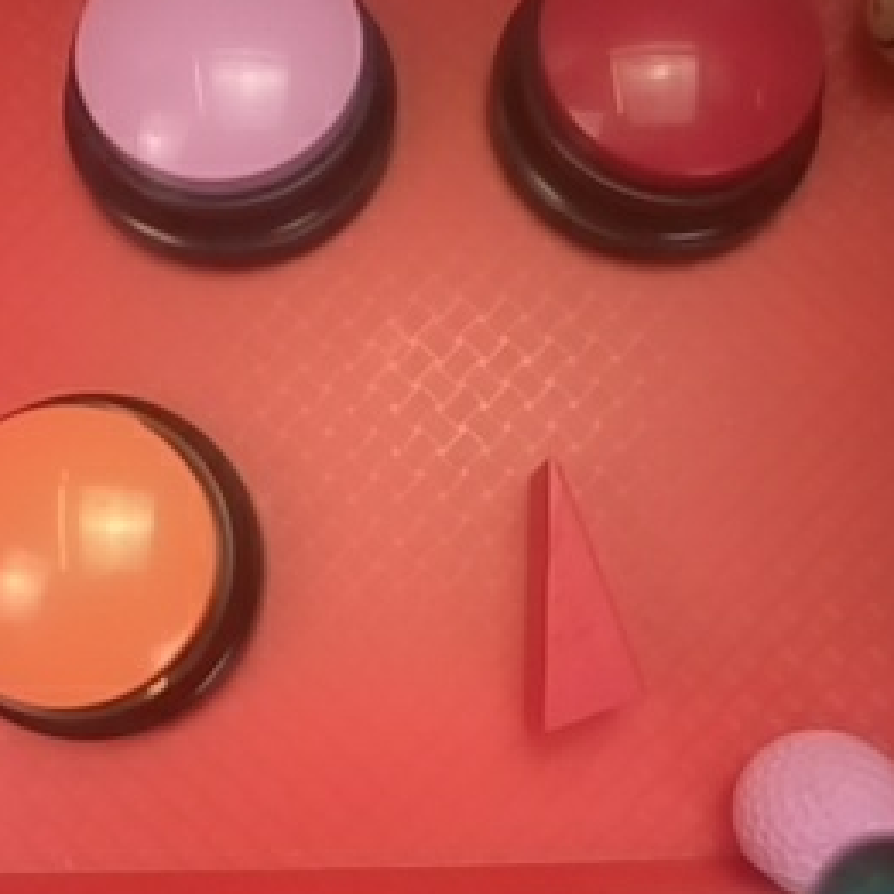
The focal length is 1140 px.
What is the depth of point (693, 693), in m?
0.291
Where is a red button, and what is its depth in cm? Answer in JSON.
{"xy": [655, 73], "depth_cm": 26.7}
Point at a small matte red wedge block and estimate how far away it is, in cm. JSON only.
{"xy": [570, 597], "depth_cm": 27.8}
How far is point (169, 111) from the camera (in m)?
0.271
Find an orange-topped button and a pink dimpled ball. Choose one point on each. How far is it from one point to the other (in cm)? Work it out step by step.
Orange-topped button: pixel (80, 560), depth ≈ 25.9 cm
Pink dimpled ball: pixel (823, 803), depth ≈ 27.1 cm
Gap in the image plane ≈ 18.5 cm
Depth gap = 27.1 − 25.9 = 1.2 cm
Distance = √(gap in the image plane² + depth gap²) = √(18.5² + 1.2²) = 18.5 cm
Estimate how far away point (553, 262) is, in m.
0.298
